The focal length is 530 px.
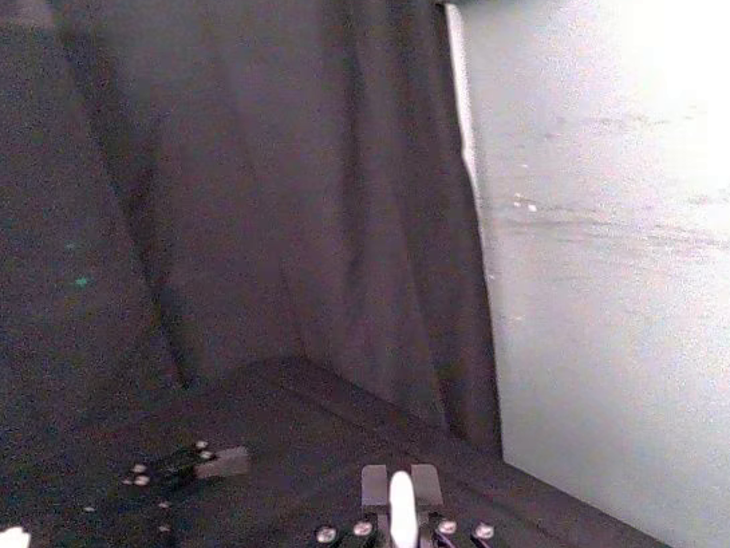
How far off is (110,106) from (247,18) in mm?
212

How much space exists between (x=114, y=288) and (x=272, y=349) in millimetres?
252

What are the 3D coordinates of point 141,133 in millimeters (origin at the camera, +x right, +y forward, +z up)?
(-290, 683, 182)

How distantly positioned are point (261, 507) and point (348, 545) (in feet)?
1.383

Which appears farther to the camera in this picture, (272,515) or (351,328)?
(351,328)

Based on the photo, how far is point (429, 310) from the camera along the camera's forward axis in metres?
0.861

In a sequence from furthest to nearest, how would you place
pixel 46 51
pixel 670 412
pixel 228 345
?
pixel 228 345
pixel 670 412
pixel 46 51

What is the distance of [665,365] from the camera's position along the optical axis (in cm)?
65.9

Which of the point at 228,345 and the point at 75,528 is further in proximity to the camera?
the point at 228,345

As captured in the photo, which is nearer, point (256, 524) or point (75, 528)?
point (75, 528)

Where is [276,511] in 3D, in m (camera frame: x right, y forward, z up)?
(-0.083, 0.491, -0.224)

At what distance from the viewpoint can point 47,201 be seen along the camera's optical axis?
63.8 cm

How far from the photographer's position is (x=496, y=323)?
2.861 feet

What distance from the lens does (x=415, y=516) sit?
140 mm

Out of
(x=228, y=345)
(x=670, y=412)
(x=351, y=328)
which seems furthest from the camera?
(x=351, y=328)

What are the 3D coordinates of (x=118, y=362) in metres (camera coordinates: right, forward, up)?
(-0.339, 0.721, -0.122)

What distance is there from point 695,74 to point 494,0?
28.4 centimetres

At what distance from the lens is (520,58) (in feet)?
2.316

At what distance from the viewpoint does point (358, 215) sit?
81.3 centimetres

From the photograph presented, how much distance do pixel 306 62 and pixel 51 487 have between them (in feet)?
2.060

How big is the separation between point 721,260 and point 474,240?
0.327 meters

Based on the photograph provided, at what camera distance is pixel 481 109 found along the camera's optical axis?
0.780 metres

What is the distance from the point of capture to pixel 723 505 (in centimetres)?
64.6
